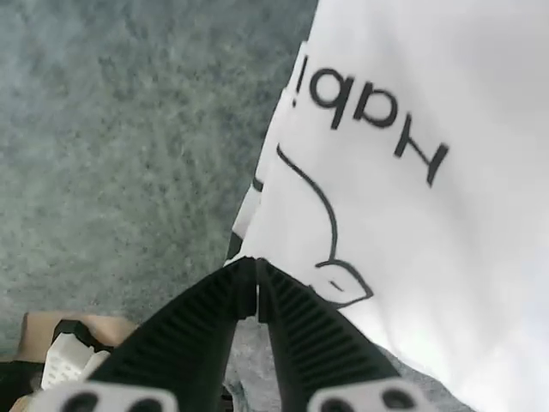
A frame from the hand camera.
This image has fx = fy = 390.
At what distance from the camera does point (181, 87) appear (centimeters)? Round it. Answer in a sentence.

The camera's distance to point (181, 87) comes out to 16 cm.

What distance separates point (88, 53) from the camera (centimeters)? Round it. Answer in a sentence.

The camera is separated from point (88, 53) by 15 cm.

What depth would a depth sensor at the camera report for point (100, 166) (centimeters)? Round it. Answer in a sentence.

Relative to the camera, point (100, 166) sits at a depth of 18 cm.

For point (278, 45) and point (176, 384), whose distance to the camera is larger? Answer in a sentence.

Of point (278, 45) and point (176, 384), the more distant from the viewpoint is point (278, 45).

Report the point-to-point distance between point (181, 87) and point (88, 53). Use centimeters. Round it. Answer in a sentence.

The vector from point (181, 87) to point (88, 53) has a length of 4 cm.

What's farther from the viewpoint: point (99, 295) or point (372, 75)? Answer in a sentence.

Between point (99, 295) and point (372, 75), the greater distance from the camera belongs to point (99, 295).

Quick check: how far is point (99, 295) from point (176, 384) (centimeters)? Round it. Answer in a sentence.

A straight line from point (99, 295) to point (176, 384) would be 18 cm long.

